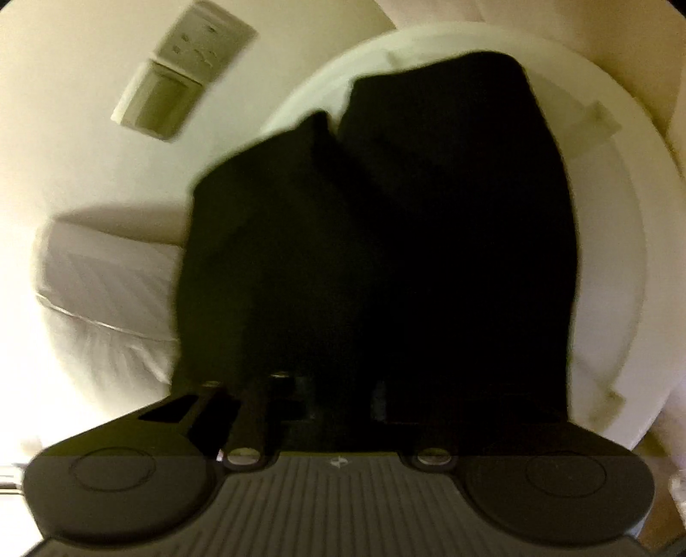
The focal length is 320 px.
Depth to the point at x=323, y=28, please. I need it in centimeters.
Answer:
33.3 centimeters
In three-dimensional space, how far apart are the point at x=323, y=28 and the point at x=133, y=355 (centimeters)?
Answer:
52.7 centimeters
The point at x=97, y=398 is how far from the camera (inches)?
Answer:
14.3 inches
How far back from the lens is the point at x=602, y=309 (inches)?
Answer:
6.2 inches
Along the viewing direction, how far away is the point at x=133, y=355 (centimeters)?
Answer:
37.4 centimeters
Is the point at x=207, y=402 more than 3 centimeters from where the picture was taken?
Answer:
Yes
